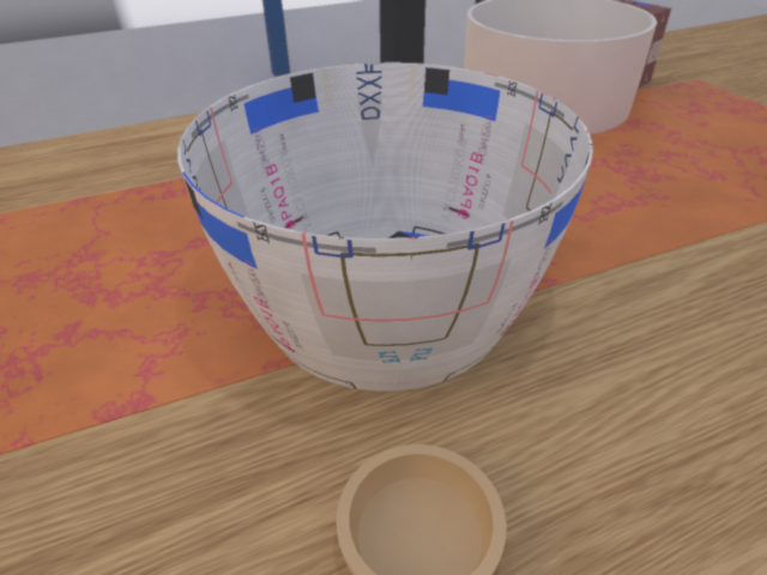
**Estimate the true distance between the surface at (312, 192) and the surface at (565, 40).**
around 9.9 inches

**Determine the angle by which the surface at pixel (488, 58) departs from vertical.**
around 1 degree

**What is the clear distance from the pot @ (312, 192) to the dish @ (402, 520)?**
around 1.3 inches

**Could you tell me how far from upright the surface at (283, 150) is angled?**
around 10 degrees

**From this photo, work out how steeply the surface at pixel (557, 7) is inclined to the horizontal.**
around 90 degrees

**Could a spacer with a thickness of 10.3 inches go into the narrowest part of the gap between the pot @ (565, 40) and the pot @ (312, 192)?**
nope

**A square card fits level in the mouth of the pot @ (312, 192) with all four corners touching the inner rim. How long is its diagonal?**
around 7.2 inches

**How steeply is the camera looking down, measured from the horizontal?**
around 39 degrees

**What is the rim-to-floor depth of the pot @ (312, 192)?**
around 4.0 inches

